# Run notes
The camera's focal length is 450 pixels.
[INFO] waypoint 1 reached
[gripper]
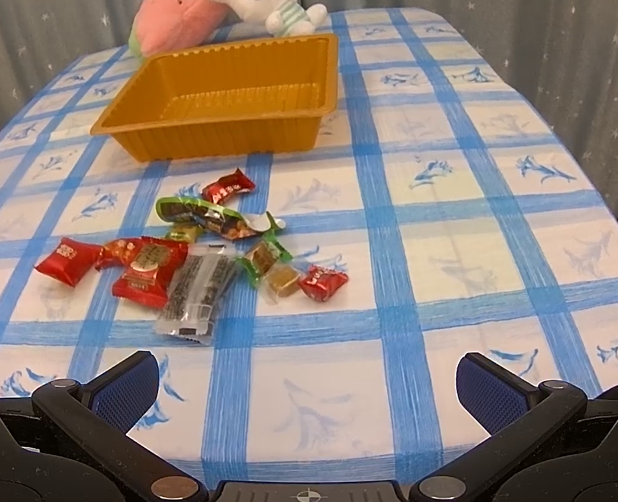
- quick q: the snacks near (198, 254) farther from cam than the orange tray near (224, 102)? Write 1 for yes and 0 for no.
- 0
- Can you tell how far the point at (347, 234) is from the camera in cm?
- 38.7 centimeters
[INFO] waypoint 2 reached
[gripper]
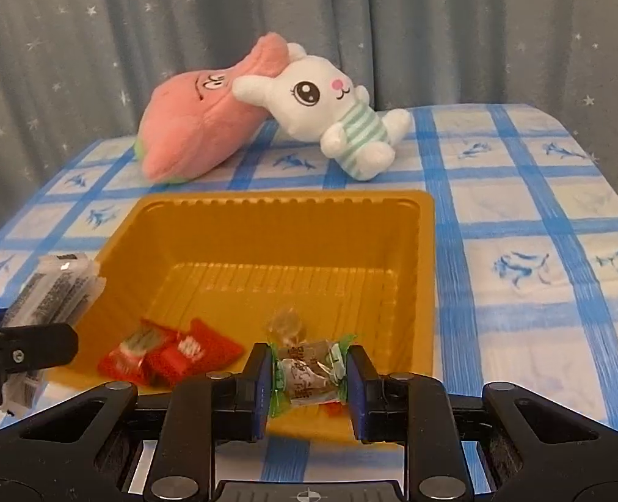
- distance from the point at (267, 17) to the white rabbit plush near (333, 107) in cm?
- 25.9 centimeters
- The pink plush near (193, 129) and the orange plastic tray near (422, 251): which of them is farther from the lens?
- the pink plush
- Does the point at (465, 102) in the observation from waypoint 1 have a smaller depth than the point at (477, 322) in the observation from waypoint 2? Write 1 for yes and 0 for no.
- 0
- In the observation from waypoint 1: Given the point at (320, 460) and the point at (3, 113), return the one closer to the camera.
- the point at (320, 460)
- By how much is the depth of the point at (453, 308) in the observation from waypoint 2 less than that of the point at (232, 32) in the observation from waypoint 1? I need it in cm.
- 47.7 centimeters
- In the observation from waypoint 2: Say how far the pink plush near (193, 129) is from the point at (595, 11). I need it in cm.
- 64.8 centimeters
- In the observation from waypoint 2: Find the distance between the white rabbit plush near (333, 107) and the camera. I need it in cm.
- 47.1 centimeters
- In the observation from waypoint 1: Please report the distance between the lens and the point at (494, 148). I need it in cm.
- 45.6 centimeters
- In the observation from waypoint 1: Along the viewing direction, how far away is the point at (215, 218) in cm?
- 38.3 centimeters
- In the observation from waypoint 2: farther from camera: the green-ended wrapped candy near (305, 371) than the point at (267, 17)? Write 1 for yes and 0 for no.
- 0
